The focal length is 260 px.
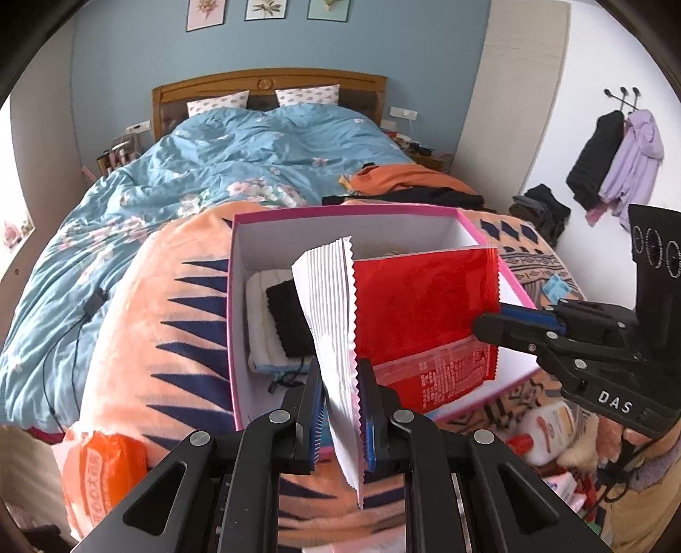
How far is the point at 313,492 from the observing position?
18.4 cm

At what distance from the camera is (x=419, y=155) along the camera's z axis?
174.5cm

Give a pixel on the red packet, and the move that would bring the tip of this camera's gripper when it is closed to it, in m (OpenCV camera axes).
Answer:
(426, 306), offset (0.046, -0.031, 0.006)

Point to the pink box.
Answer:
(238, 340)

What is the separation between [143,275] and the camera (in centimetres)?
31.3

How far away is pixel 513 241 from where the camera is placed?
494mm

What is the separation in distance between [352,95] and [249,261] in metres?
1.83

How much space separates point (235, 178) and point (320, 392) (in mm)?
773

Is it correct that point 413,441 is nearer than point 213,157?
Yes

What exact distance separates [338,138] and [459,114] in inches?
56.47

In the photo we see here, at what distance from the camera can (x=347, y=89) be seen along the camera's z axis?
140.8cm

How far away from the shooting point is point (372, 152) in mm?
1011

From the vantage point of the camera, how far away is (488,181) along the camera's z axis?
1.70 metres

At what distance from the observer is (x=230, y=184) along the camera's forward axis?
65.6cm

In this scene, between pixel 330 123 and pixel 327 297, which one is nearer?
pixel 327 297

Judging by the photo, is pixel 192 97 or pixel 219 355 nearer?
pixel 219 355

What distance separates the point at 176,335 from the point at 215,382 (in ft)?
0.27

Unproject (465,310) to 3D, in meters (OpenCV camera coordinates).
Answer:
(0.073, 0.007, 0.143)

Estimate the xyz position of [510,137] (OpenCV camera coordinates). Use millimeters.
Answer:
(1244, -1200, 1362)
